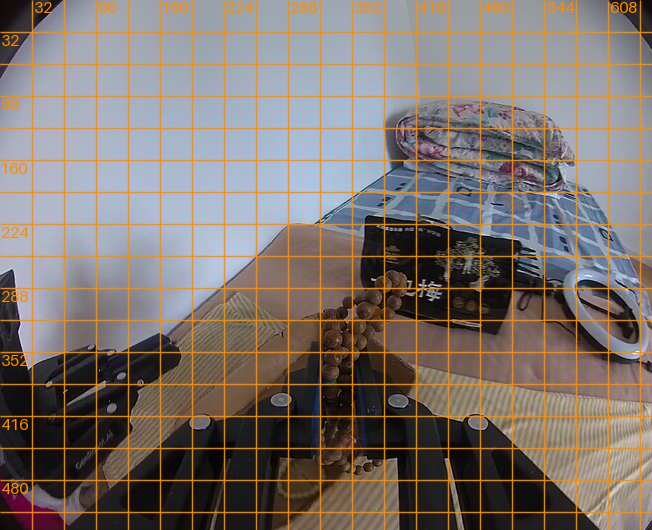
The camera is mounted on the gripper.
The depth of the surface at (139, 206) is 36.4 cm.
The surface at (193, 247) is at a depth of 47.8 cm.
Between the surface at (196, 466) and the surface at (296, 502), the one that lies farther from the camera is the surface at (296, 502).
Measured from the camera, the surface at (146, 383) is 12.9 cm away.
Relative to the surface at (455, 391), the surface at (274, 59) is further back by 19.5 cm.
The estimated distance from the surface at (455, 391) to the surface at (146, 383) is 33.3 cm.
